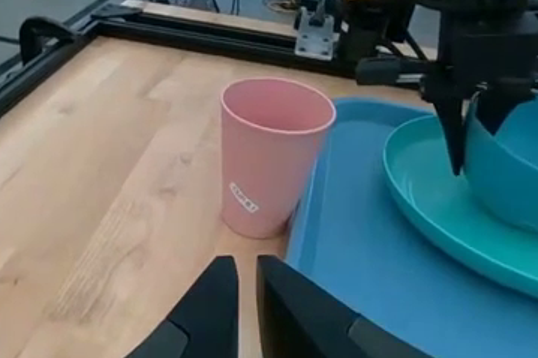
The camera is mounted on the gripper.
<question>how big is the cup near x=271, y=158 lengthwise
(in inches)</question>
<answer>4.7 in.</answer>
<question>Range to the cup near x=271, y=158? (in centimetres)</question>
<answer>33.0 cm.</answer>
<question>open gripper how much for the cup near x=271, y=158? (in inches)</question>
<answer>2.6 in.</answer>
